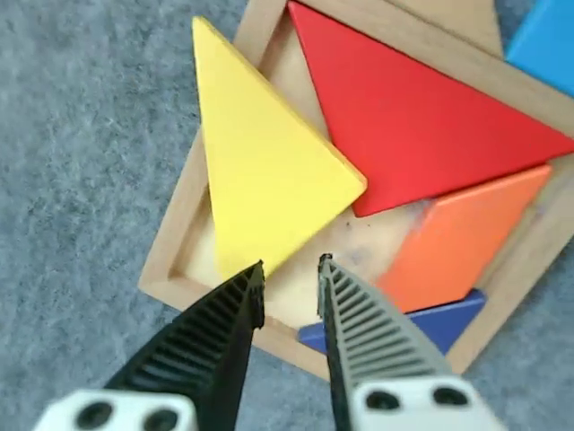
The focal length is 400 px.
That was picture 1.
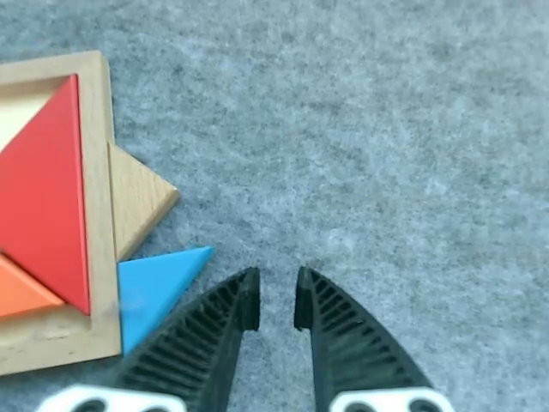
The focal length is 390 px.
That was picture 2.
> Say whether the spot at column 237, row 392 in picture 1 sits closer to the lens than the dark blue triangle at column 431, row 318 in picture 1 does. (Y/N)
Y
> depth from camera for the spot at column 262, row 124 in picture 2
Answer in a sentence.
The distance from the camera to the spot at column 262, row 124 in picture 2 comes out to 0.160 metres.
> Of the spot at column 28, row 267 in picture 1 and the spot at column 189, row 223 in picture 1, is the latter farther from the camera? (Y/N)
N
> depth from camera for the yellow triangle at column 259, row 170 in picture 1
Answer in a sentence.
The distance from the camera to the yellow triangle at column 259, row 170 in picture 1 is 0.121 metres.
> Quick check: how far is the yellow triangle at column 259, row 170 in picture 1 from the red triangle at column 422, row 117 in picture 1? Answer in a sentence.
Going straight from the yellow triangle at column 259, row 170 in picture 1 to the red triangle at column 422, row 117 in picture 1 covers 0.050 metres.
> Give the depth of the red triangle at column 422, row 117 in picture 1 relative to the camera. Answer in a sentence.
The red triangle at column 422, row 117 in picture 1 appears at a camera distance of 0.118 metres.
